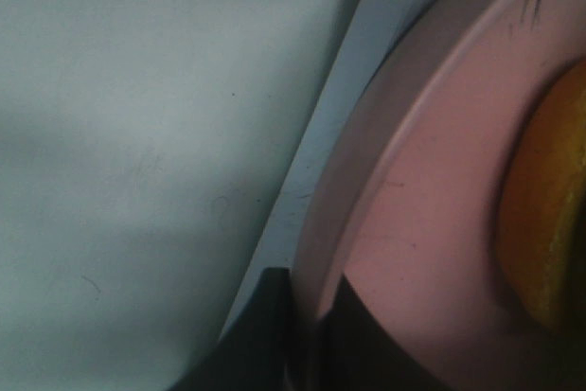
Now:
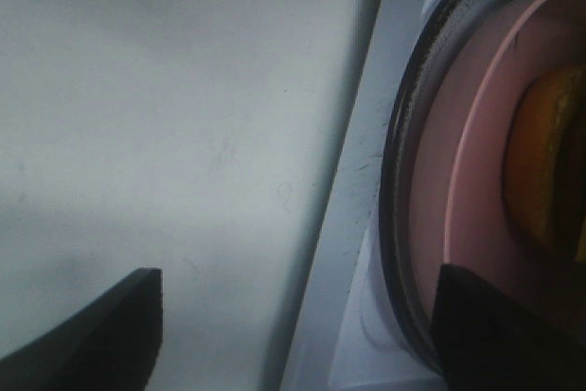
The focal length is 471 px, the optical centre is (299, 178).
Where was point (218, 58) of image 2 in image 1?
[145, 49]
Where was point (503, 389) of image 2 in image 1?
on the gripper
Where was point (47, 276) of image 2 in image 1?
out of view
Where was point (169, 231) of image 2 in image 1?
[67, 244]
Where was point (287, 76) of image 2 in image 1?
[235, 77]
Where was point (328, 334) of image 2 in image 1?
hidden
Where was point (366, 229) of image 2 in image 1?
hidden
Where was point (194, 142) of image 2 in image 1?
[106, 145]
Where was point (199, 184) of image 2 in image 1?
[109, 193]
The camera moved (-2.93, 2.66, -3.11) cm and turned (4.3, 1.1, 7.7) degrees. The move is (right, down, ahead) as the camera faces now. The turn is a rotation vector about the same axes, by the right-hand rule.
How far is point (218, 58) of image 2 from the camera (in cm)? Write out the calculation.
Same point in image 1: (145, 49)
Lens distortion: small
Without the rotation = (145, 49) rotated by (-4.3, -1.1, -7.7) degrees = (124, 107)
Disparity in x = 124 - 218 = -94 px
Pixels from centre = 124 - 299 = -175 px
Depth = (focal length * move right - pixels from centre * move ahead) / disparity = (471 * (-2.93) - (-175) * (-3.11)) / (-94) = (-1380.03 - 544.25) / (-94) = -1924.28 / (-94) = 20.5 cm
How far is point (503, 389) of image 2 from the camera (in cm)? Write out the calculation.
Same point in image 1: it moves with the camera, so can't triangulate
Depth by eye ≈ 8.8 cm
